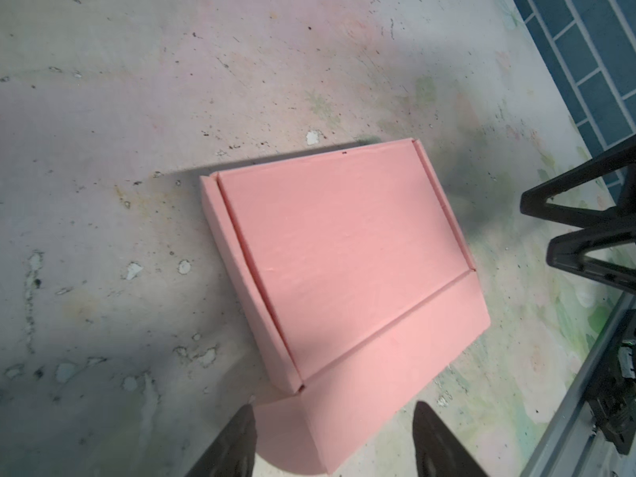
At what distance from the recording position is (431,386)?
0.631 feet

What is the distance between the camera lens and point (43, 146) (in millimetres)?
147

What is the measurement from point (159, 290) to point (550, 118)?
0.58 meters

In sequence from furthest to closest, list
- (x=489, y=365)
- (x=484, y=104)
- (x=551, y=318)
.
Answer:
(x=484, y=104), (x=551, y=318), (x=489, y=365)

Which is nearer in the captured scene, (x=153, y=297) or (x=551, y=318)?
(x=153, y=297)

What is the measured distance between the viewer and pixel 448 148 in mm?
291

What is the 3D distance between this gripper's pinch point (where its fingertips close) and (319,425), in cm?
3.4

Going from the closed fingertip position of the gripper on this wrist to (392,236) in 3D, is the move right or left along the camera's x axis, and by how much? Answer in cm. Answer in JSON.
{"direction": "right", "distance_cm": 4.3}

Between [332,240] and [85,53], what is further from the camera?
[85,53]

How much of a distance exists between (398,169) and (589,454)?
13.27 inches

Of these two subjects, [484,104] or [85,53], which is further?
[484,104]

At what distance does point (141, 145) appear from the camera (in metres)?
0.17

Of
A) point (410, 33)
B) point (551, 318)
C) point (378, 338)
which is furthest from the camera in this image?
point (410, 33)

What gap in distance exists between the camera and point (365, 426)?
12.6 cm

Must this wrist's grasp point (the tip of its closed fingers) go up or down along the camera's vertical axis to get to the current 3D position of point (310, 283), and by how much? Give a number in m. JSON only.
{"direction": "up", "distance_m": 0.036}

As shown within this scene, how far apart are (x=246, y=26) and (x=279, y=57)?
31mm

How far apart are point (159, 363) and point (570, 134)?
64.4 centimetres

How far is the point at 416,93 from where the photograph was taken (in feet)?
0.97

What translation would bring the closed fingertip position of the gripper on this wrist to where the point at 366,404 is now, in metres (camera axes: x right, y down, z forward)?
(0.020, 0.020, 0.038)

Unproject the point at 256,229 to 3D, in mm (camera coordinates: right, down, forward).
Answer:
(-29, -3, 132)

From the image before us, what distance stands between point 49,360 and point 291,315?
10.7cm

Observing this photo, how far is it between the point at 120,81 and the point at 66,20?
1.59 inches

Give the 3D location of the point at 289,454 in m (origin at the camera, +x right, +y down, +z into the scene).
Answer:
(-0.013, 0.096, 0.121)

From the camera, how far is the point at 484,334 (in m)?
0.23

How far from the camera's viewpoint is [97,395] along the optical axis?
4.84 inches

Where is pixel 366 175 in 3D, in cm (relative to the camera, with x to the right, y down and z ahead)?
(3.1, -3.7, 17.3)

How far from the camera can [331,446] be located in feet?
0.38
